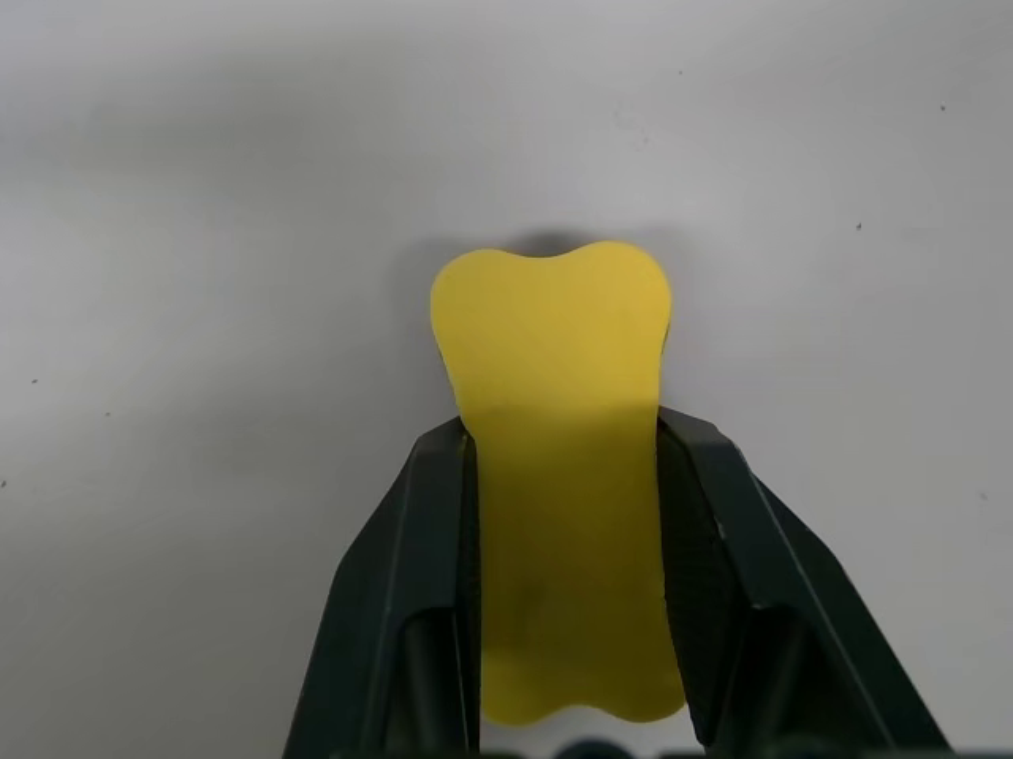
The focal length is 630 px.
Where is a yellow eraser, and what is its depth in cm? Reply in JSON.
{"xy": [553, 364], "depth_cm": 8.9}
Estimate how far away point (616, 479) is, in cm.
8.8
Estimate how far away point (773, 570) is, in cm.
6.3
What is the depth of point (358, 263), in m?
0.10
